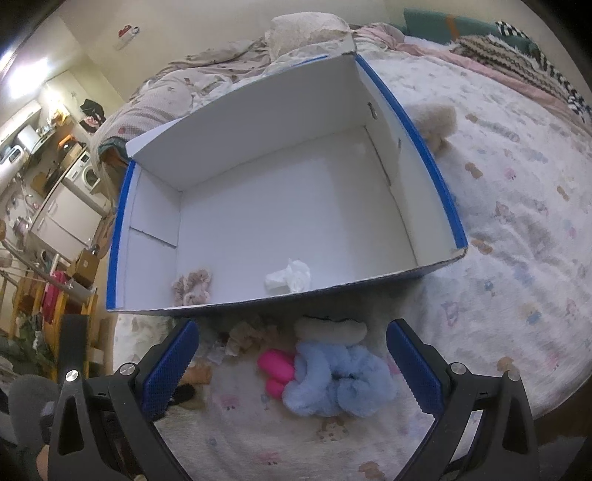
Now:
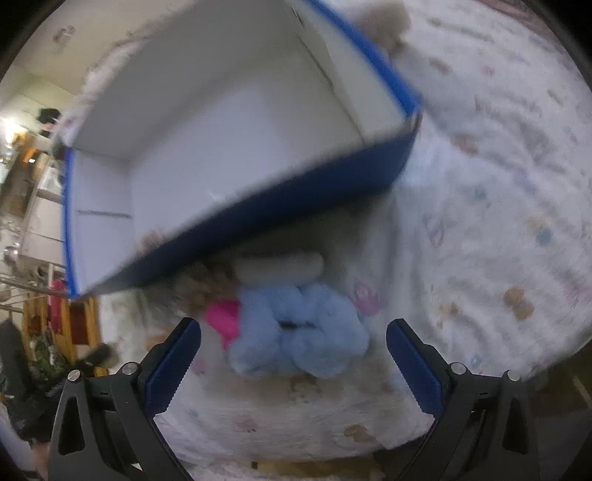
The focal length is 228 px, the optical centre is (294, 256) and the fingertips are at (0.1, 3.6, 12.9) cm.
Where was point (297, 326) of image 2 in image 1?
[341, 377]
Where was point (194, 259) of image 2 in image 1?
[250, 310]
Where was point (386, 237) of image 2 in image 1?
[415, 316]
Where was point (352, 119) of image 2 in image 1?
[403, 222]
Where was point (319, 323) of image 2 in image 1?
[363, 375]
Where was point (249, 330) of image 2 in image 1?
[308, 377]
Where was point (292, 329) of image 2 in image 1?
[337, 379]
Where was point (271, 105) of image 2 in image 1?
[336, 188]
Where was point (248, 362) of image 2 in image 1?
[304, 401]
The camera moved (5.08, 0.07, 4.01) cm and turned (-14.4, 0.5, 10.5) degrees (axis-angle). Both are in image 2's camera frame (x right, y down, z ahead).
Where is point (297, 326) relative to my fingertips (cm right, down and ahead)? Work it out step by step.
Match in image 1: (341, 377)
Lens distortion: too large to triangulate
Estimated depth ~ 14.8 cm
Right of the camera ~ 0.2 cm
Down from the camera ~ 4.7 cm
Offset = (right, down, depth) - fingertips = (0.2, 4.7, 14.8) - (0.1, 3.6, 12.9) = (0.1, 1.1, 1.9) cm
Would closing now pinch that exact spot? no
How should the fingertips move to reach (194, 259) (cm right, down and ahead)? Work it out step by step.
Match in image 1: (250, 310)
Lens distortion: too large to triangulate
Estimated depth ~ 18.9 cm
Right of the camera ~ -8.8 cm
Down from the camera ~ 0.3 cm
Offset = (right, down, depth) - fingertips = (-8.8, 0.3, 18.9) - (0.1, 3.6, 12.9) = (-8.9, -3.3, 6.0) cm
Would closing now pinch that exact spot? no
